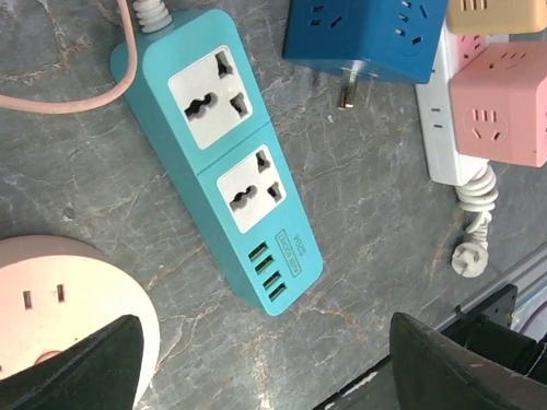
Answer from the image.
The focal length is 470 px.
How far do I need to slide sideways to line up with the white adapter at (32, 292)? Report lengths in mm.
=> 91 millimeters to the left.
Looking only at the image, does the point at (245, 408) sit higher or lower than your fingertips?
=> Lower.
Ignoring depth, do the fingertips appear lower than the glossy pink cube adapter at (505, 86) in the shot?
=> Yes.
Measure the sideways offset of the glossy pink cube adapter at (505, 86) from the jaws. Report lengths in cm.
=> 14.7 centimeters to the right.
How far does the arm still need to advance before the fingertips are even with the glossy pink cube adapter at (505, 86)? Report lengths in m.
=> About 0.184 meters.
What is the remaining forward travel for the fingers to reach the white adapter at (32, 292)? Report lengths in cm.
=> About 2.8 centimeters.
